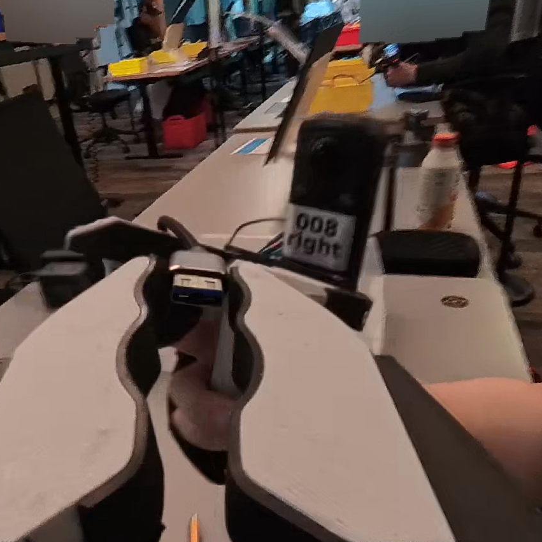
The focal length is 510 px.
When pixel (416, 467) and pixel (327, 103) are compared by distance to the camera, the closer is pixel (416, 467).
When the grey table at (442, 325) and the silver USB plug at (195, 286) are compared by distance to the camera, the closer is the silver USB plug.
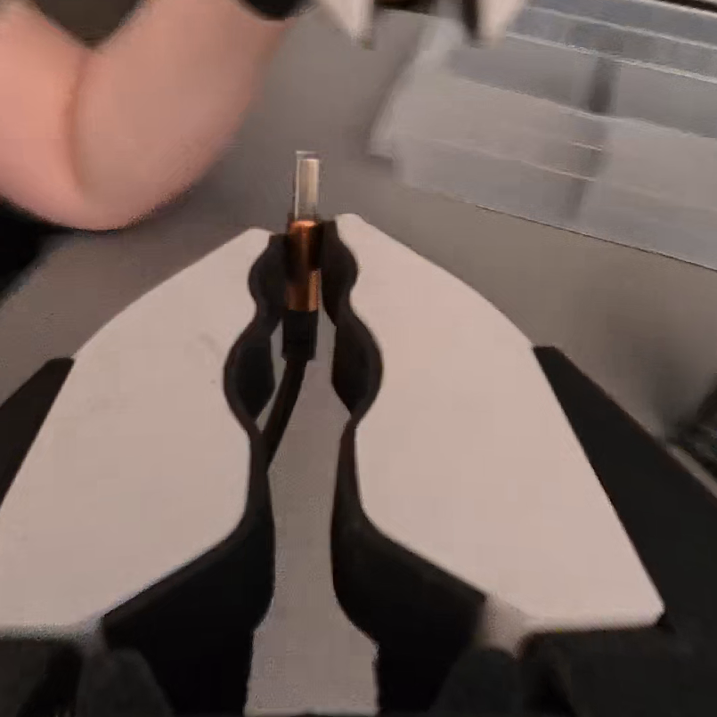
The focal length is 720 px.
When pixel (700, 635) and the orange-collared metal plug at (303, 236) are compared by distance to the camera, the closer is pixel (700, 635).
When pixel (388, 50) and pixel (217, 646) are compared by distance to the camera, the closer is pixel (217, 646).
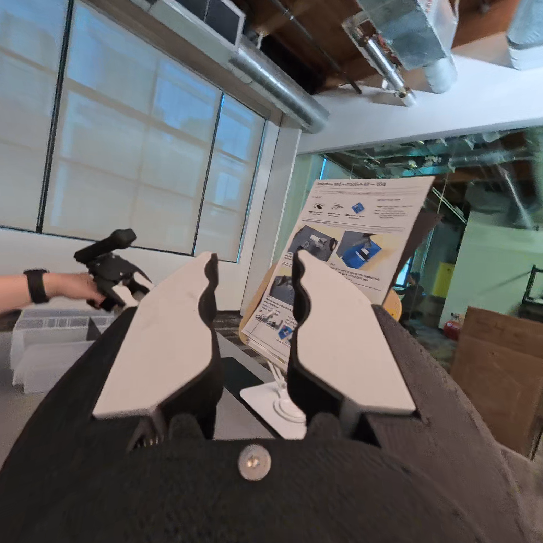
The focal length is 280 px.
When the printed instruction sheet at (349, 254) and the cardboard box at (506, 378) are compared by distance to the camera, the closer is the printed instruction sheet.
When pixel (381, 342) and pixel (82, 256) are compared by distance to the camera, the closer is pixel (381, 342).
